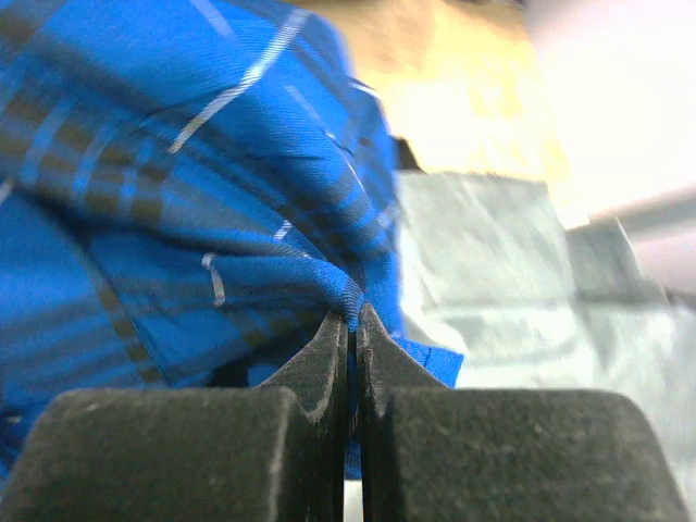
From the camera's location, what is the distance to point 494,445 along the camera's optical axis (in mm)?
32

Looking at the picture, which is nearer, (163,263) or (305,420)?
(305,420)

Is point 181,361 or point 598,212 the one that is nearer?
point 181,361

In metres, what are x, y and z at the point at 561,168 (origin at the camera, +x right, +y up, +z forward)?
(0.280, 0.134, 0.575)

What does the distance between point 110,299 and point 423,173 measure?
265 mm

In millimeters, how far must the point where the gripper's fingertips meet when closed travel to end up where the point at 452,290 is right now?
218

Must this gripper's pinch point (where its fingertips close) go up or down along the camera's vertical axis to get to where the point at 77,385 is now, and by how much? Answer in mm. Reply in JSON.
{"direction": "down", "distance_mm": 26}

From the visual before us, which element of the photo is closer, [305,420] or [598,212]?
[305,420]

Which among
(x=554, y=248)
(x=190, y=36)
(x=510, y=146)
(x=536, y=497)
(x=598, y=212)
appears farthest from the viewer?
(x=598, y=212)

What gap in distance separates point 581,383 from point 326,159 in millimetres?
278

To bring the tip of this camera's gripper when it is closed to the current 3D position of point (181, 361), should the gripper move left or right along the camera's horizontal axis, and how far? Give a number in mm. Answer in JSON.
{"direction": "left", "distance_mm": 62}

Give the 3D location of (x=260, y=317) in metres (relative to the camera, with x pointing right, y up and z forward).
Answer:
(-0.033, -0.017, 0.149)

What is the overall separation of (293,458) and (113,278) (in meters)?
0.137

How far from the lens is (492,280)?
1.157ft

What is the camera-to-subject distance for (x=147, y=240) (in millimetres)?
148

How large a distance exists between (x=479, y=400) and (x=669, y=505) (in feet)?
0.046

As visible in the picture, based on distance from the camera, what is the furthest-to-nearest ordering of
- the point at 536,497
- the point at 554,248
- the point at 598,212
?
the point at 598,212, the point at 554,248, the point at 536,497

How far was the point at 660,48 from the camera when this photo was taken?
48.2cm

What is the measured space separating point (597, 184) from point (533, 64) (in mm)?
184

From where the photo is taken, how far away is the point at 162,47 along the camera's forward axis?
131 millimetres

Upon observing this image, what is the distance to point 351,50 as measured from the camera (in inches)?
15.49

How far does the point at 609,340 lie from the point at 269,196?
0.298 m

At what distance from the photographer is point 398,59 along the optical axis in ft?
1.400

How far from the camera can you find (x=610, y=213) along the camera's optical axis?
0.333 m

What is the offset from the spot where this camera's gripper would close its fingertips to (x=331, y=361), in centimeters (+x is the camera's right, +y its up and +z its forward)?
(-0.4, -0.5, -5.7)

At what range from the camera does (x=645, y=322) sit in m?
0.326

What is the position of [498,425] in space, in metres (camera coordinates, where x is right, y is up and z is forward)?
(0.011, -0.012, 0.033)
